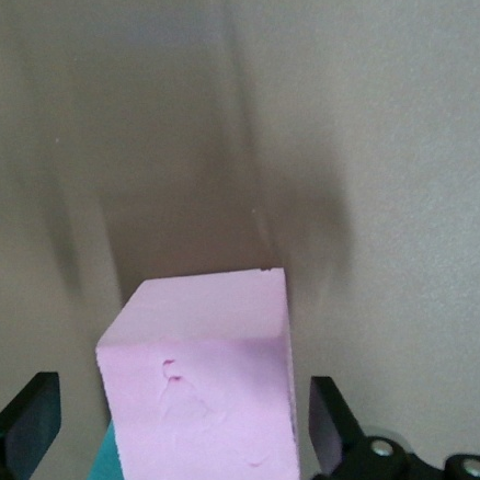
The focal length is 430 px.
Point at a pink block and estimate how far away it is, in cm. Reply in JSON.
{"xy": [195, 355], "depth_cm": 12.9}
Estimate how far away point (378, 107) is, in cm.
15.3
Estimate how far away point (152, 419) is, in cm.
13.8
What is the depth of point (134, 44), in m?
0.166
